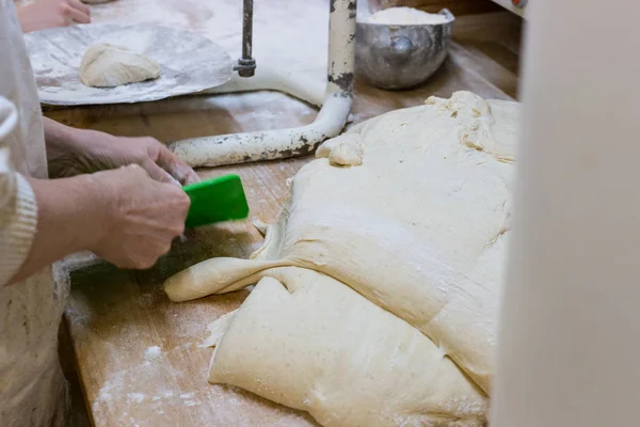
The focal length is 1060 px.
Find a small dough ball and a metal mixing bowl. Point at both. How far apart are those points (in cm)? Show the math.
Small dough ball: at (115, 66), depth: about 182.7 cm
Metal mixing bowl: at (401, 51), depth: about 207.4 cm
Difference across the image: about 51.7 cm
Depth difference = 207.4 - 182.7 = 24.7 cm
Distance = sqrt(difference across the image^2 + depth difference^2) = sqrt(51.7^2 + 24.7^2) = 57.3 cm
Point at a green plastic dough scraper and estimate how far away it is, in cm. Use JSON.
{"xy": [216, 201], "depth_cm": 148.1}
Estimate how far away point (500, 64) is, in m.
2.306
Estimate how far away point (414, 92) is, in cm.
215.0
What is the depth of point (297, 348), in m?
1.283
